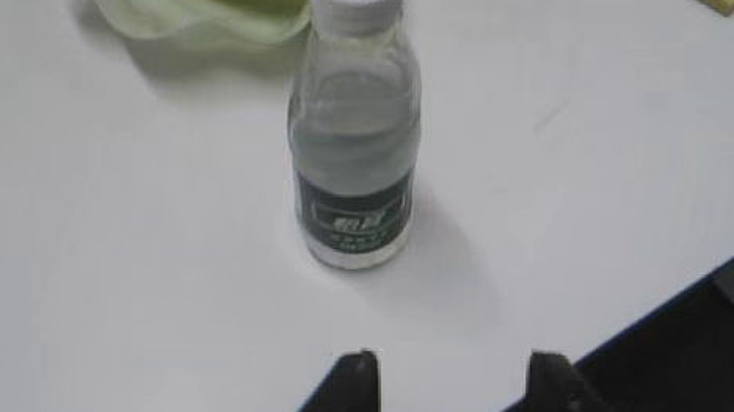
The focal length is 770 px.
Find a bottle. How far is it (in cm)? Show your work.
Position in the image: (355, 104)
Edge pixels: (290, 104), (419, 104)
Apparent size = 419 - 290 = 129 px
Actual size ~ 4.8 cm
Distance = focal length * actual size / apparent size = 770 * 4.8 / 129 = 28.7 cm
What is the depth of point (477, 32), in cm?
47.5
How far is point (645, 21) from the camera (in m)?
0.49
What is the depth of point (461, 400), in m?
0.35
